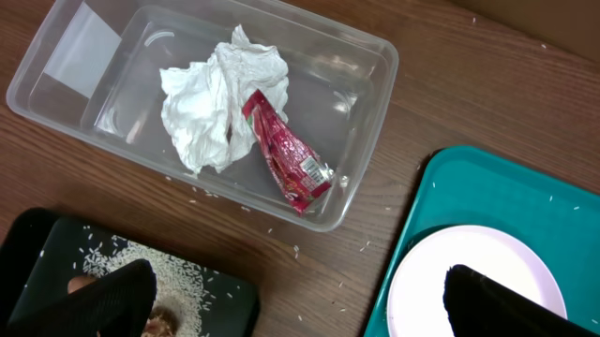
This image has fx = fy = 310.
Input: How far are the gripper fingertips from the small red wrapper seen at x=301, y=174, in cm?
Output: The fingertips are 25.0 cm from the small red wrapper seen at x=301, y=174.
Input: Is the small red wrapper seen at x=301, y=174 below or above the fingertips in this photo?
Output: In the photo, the small red wrapper seen at x=301, y=174 is above the fingertips.
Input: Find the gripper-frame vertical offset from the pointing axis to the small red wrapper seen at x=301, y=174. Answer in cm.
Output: The gripper's vertical error to the small red wrapper seen at x=301, y=174, expressed in its own frame, is 8.4 cm down.
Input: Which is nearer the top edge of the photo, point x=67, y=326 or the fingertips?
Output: The fingertips are closer to the top edge than point x=67, y=326.
